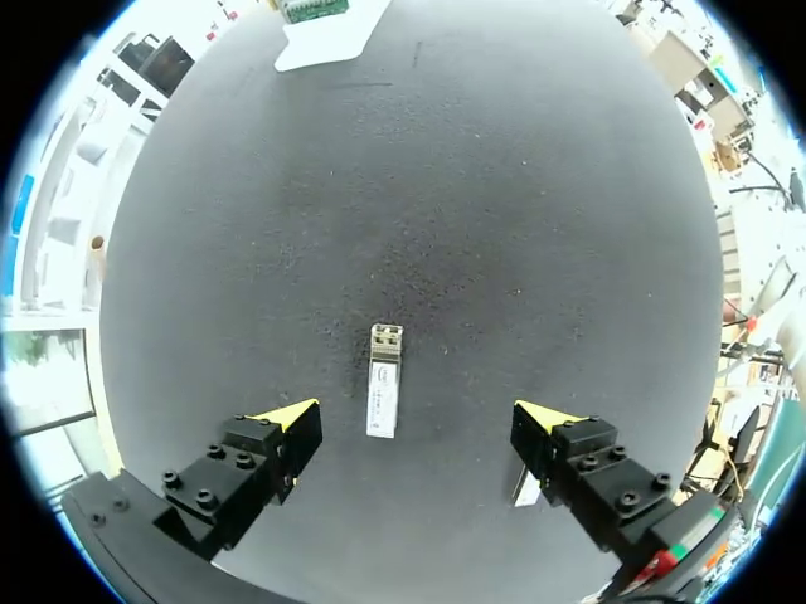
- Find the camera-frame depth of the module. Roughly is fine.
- Somewhere near 12 centimetres.
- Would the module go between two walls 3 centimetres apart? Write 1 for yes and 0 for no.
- 1
